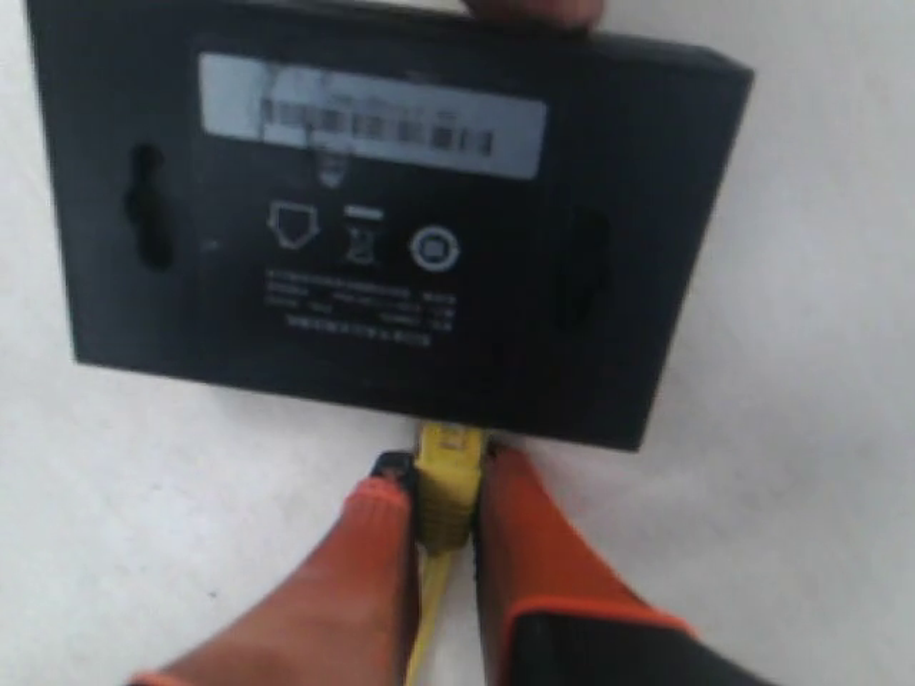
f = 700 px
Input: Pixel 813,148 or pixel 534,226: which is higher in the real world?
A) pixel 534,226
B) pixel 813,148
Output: A
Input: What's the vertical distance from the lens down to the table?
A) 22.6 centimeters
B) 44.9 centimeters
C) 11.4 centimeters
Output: C
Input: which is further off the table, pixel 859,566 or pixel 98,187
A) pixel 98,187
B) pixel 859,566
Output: A
